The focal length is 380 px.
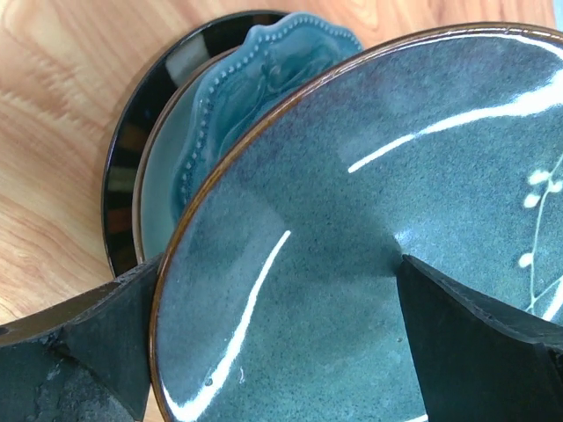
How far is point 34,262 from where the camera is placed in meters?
0.187

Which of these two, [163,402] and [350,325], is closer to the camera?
[163,402]

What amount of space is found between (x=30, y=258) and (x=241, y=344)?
0.404ft

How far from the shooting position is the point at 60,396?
7.0 cm

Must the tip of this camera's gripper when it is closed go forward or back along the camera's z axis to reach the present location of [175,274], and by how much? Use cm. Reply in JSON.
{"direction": "back", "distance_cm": 4.0}

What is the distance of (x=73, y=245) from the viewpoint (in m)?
0.196

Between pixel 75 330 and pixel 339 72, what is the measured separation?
8.5 centimetres

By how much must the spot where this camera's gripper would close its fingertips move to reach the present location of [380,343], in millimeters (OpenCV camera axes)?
(38, 35, 3)

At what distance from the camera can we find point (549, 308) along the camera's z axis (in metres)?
0.161

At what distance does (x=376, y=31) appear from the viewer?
0.305 meters

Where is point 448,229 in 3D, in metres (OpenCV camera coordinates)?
(0.063, 0.007, 0.141)

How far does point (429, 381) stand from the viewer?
0.113 meters

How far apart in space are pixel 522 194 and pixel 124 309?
140mm

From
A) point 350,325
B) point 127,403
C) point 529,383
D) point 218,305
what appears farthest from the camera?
point 350,325

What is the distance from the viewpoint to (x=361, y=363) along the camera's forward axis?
0.152 metres

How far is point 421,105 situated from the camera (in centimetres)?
11.3

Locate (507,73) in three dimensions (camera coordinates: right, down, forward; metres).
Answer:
(0.068, -0.041, 0.112)

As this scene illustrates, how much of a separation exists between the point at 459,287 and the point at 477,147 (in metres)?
0.051

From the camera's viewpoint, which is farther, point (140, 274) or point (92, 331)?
point (140, 274)

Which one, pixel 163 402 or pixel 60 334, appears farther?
pixel 163 402

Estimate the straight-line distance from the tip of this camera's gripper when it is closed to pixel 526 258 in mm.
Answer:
98

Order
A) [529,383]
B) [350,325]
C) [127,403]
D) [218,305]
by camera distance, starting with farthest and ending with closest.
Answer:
1. [350,325]
2. [218,305]
3. [127,403]
4. [529,383]

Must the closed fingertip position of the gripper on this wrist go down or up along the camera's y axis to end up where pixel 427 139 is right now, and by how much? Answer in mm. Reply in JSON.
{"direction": "up", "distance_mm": 42}

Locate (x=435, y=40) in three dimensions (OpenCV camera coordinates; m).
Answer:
(0.042, -0.046, 0.101)

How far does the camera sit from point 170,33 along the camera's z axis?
8.13 inches

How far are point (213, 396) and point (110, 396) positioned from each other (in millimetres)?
47

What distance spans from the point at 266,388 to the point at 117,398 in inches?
2.38
